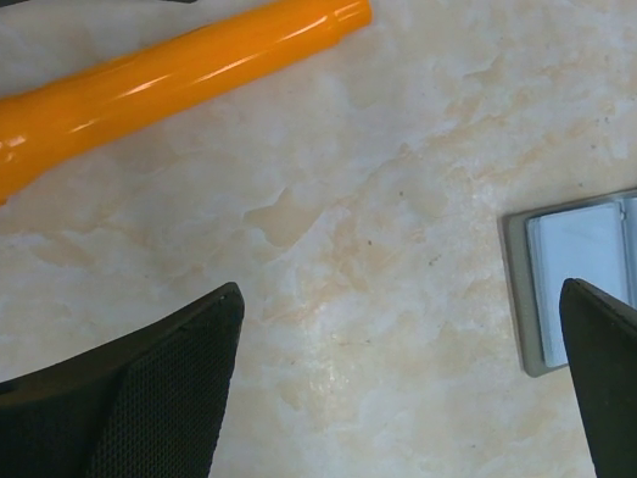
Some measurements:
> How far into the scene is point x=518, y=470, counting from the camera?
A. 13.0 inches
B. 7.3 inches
A. 13.0 inches
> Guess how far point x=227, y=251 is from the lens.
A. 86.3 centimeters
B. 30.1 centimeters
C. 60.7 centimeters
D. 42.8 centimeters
B. 30.1 centimeters
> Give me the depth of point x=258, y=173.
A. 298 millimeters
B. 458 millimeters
A. 298 millimeters
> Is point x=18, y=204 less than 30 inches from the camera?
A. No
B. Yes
B. Yes
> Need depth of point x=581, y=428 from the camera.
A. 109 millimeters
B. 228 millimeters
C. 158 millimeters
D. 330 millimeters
D. 330 millimeters
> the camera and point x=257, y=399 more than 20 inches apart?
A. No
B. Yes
A. No
